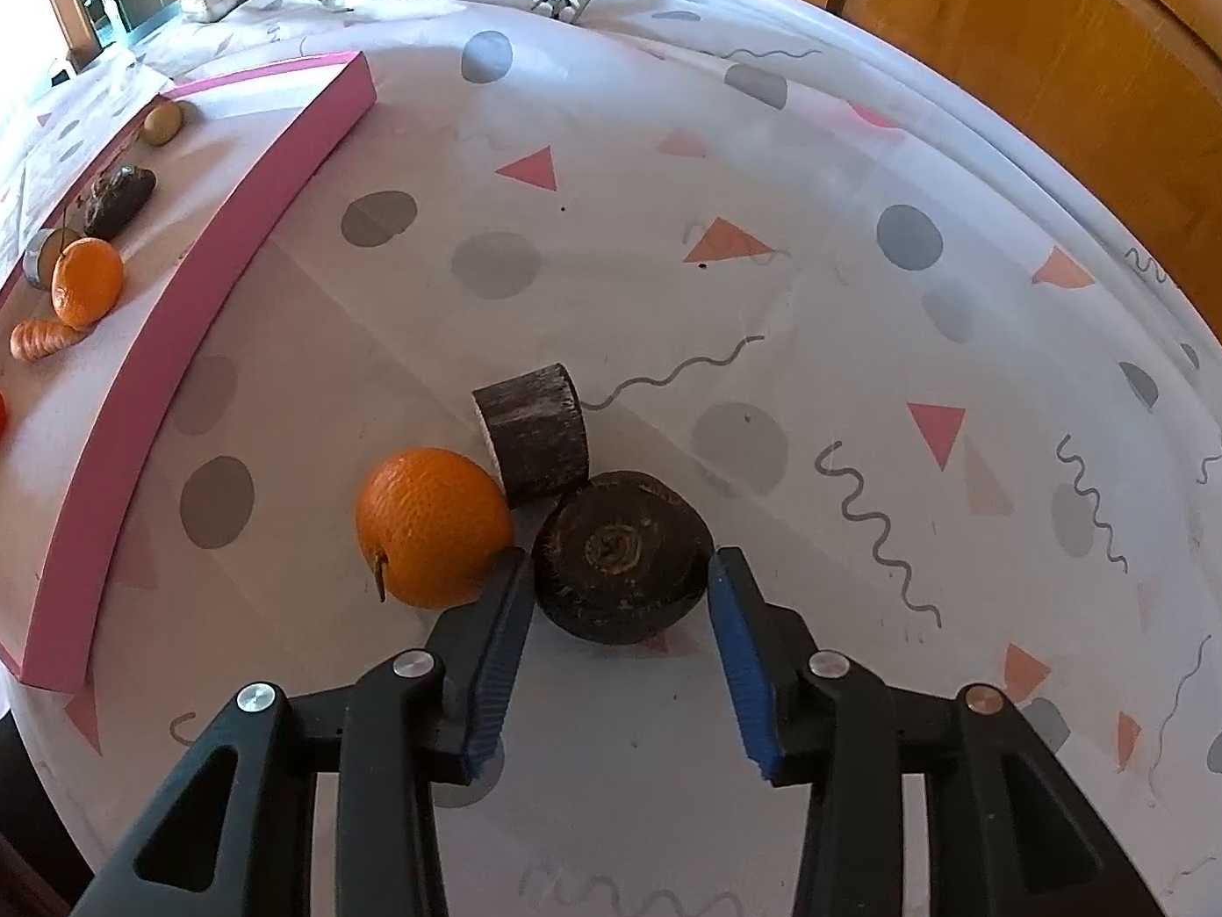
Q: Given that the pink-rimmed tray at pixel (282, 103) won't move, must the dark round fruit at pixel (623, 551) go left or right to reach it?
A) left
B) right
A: A
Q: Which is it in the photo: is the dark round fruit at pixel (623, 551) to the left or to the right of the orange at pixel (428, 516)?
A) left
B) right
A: B
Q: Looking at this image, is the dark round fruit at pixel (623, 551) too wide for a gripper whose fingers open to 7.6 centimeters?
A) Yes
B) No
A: B
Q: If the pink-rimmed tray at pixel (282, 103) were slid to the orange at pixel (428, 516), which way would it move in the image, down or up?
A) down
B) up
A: A
